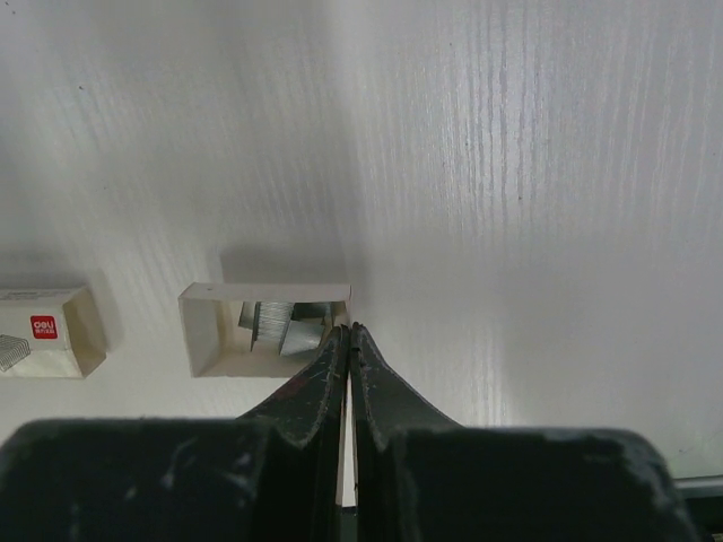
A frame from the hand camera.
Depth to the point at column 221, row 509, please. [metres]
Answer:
0.029 metres
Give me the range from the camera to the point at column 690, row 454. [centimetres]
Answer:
19.3 centimetres
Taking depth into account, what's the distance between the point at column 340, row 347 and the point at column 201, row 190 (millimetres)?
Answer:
73 millimetres
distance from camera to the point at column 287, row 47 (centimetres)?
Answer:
12.8 centimetres
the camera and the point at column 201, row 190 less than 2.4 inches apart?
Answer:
No
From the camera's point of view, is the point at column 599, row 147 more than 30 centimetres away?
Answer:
No
